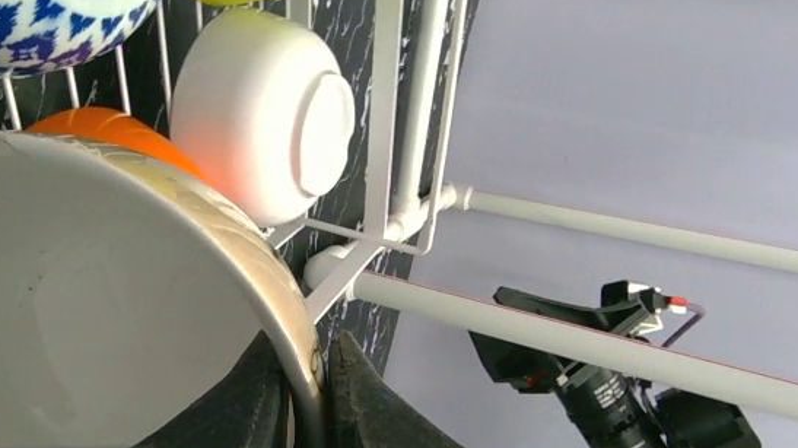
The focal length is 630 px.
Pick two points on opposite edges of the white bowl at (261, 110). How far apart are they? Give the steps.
Physical size ≈ 9.4 cm
Edges: (196, 41), (336, 181)
Apparent size = √((336 − 196)² + (181 − 41)²) = 198 px
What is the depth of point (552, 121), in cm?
86.2
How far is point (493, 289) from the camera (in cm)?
87.9
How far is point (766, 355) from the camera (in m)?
0.739
